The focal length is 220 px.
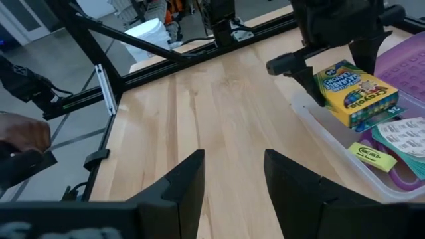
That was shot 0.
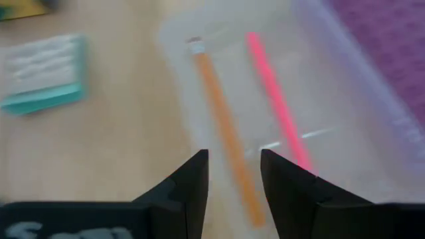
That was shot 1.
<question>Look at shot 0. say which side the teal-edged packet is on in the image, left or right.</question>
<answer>right</answer>
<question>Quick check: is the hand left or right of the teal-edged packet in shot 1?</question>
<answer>right</answer>
